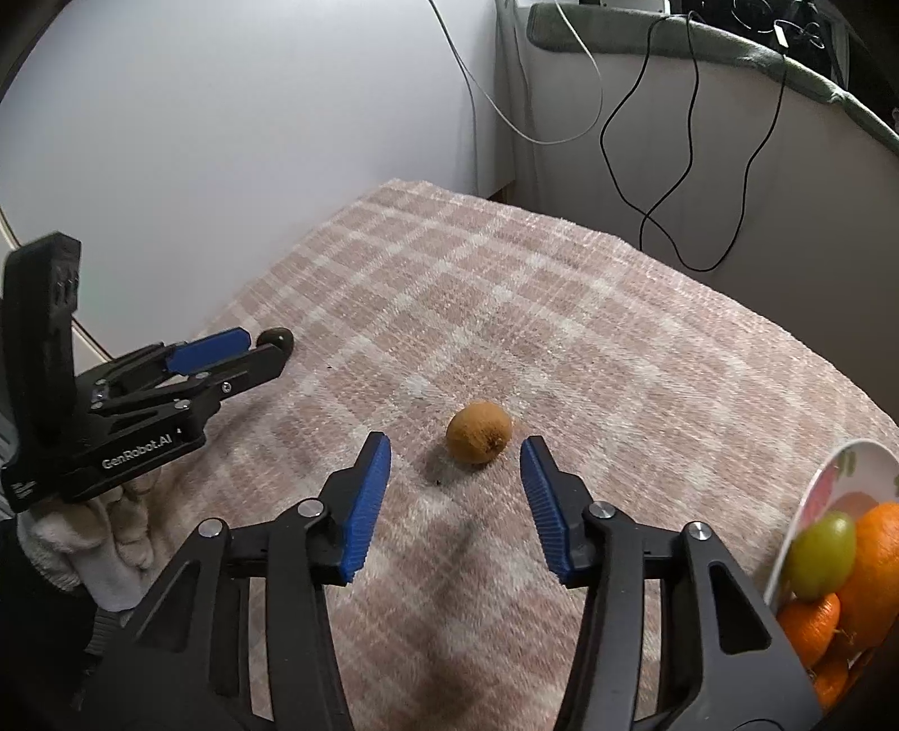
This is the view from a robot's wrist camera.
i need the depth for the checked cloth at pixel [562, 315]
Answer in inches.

7.5

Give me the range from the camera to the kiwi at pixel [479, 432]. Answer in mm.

139

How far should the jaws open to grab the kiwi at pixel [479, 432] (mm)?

30

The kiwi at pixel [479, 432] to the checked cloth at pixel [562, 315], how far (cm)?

9.2

